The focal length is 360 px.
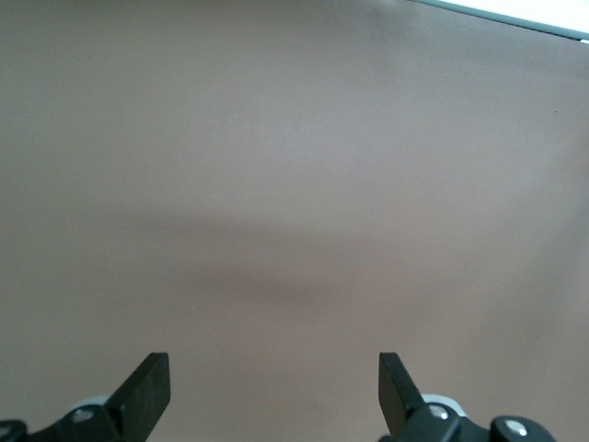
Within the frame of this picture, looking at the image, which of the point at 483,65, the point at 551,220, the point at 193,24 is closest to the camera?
the point at 193,24

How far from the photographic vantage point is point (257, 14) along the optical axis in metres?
0.481

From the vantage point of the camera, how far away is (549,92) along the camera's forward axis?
0.525 m

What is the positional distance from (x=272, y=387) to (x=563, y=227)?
52.3cm

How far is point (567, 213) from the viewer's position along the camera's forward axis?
55.4cm

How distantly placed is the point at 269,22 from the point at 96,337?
1.701ft

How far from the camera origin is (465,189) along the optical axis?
1.762 feet

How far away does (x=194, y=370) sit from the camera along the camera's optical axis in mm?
550

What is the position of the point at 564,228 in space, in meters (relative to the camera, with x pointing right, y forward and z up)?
(0.422, 0.557, -0.006)

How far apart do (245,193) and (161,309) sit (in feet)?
0.706

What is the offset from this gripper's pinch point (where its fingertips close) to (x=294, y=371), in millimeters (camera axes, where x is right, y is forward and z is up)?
(7, 397, -169)

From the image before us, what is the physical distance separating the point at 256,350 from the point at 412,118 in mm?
420

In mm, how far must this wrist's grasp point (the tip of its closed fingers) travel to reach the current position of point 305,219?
371

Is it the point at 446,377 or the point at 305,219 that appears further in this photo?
the point at 446,377

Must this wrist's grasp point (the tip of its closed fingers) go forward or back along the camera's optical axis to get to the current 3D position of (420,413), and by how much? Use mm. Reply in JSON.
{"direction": "back", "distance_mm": 60}

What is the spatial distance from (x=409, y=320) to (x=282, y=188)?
28.8 cm

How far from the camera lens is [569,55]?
0.519 meters

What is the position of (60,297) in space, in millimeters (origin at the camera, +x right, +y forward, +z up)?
(-347, 517, -107)

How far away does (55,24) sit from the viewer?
0.465 metres

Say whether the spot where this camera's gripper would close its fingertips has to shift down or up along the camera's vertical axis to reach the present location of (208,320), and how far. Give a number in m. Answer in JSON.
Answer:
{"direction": "down", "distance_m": 0.083}

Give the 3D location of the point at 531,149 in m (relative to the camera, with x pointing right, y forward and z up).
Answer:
(0.355, 0.535, 0.114)

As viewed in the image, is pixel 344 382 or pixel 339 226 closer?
pixel 339 226

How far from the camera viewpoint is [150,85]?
0.485m

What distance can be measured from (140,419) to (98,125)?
0.472 meters

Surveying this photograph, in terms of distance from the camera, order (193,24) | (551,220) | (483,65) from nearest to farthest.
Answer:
(193,24) → (483,65) → (551,220)

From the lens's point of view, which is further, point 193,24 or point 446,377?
point 446,377

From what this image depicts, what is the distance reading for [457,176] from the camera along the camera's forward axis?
0.533 metres
